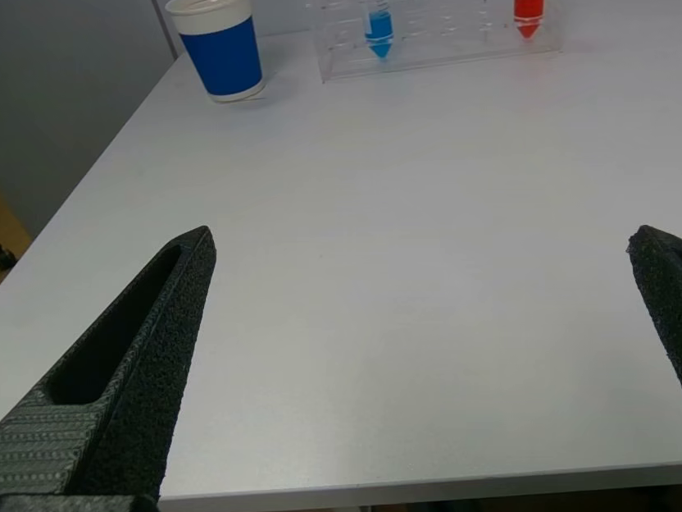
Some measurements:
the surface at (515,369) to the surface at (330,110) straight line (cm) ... 31.5
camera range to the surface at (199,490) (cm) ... 23.0
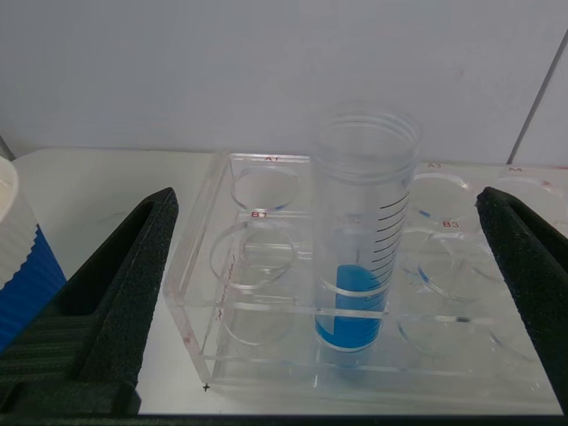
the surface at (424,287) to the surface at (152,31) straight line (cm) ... 22.3
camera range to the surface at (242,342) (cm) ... 19.4
